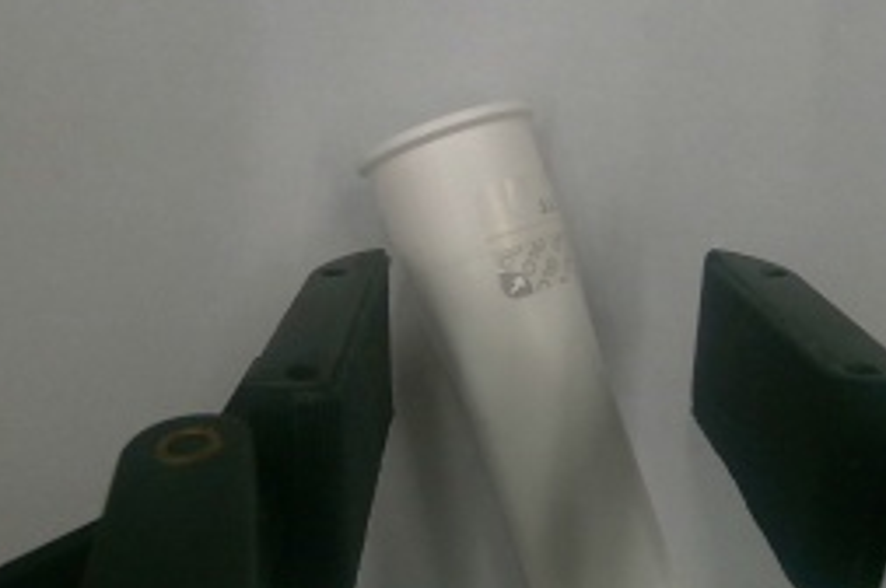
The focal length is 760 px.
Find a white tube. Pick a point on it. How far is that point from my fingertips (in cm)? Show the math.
Where the fingertips would meet: pixel (522, 306), depth: about 11.2 cm
White tube: pixel (481, 246), depth: about 9.8 cm
Forward = object depth - fingertip depth = 9.8 - 11.2 = -1.4 cm
Right of the fingertips: about -0.6 cm
Down from the fingertips: about -0.9 cm
Total distance = sqrt(forward^2 + right^2 + down^2) = sqrt((-1.4)^2 + (-0.6)^2 + (-0.9)^2) = 1.8 cm
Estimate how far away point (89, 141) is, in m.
0.121
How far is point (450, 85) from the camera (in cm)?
12.4
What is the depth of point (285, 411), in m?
0.068
